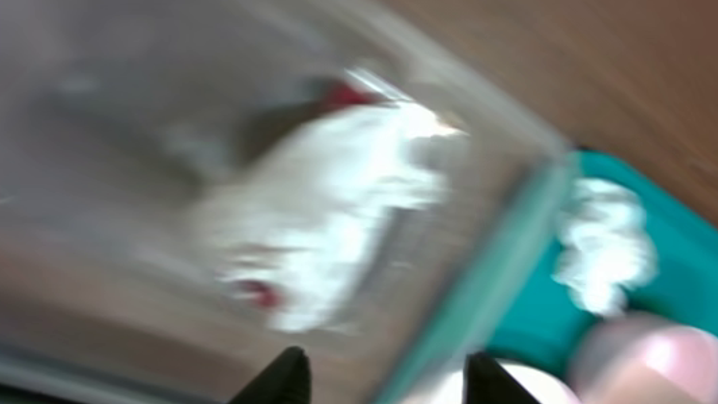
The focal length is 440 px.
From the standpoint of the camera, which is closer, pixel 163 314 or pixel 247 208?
pixel 247 208

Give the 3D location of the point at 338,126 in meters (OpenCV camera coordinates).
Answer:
(-0.010, -0.037, 0.216)

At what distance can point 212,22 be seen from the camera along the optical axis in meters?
0.238

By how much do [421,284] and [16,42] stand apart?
0.265m

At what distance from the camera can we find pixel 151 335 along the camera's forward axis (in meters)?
0.288

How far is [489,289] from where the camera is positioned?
315 millimetres

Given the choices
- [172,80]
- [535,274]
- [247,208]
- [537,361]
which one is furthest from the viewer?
[537,361]

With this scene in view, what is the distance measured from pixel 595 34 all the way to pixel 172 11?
0.828ft

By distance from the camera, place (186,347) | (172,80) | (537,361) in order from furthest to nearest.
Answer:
(537,361)
(186,347)
(172,80)

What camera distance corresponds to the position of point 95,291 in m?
0.274

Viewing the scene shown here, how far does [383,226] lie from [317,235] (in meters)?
0.071

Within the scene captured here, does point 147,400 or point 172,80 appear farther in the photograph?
point 147,400

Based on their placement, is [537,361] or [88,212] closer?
[88,212]

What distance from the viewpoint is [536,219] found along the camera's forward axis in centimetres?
30.3

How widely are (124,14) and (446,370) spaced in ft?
0.989

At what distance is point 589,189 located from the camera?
0.974 ft

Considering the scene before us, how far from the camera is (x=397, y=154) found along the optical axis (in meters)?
0.234

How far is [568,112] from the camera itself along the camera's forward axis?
0.942 ft

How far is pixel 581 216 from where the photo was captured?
0.965 feet

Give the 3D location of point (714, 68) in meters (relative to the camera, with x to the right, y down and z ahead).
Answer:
(0.252, -0.095, 0.294)

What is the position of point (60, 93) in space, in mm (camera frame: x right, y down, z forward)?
(-155, -56, 239)

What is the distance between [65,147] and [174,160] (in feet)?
0.180

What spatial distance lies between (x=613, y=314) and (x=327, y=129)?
11.01 inches
